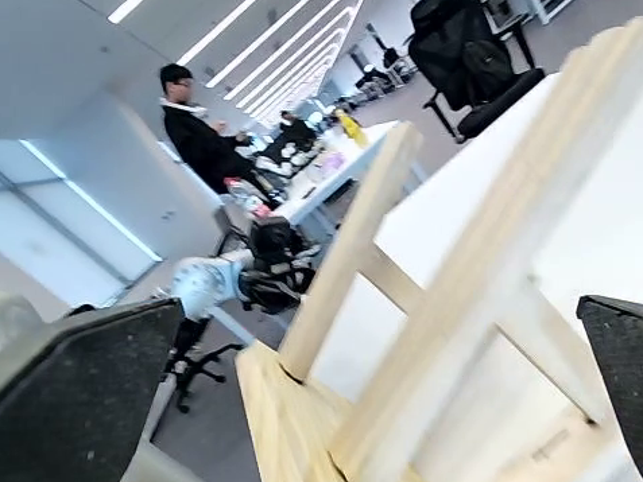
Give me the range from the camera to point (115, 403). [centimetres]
roughly 7.5 centimetres
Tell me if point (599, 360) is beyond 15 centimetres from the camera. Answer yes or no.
no
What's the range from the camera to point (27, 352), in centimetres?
roughly 6.4 centimetres
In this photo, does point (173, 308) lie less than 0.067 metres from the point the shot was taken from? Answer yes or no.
no
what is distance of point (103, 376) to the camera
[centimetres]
roughly 7.3 centimetres
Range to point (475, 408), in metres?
roughly 0.302 metres
